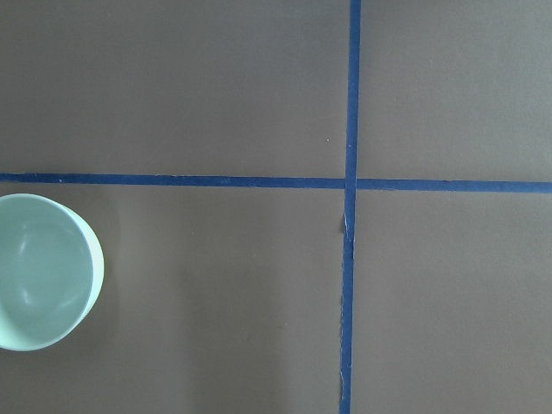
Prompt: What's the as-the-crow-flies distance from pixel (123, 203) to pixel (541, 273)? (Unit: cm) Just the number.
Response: 40.2

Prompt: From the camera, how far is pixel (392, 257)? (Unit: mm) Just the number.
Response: 380

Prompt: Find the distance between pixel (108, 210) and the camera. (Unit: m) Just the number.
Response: 0.403

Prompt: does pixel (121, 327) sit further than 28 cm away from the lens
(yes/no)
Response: Yes

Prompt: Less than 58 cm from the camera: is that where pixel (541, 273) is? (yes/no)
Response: Yes

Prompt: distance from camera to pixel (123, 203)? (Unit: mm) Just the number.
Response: 402

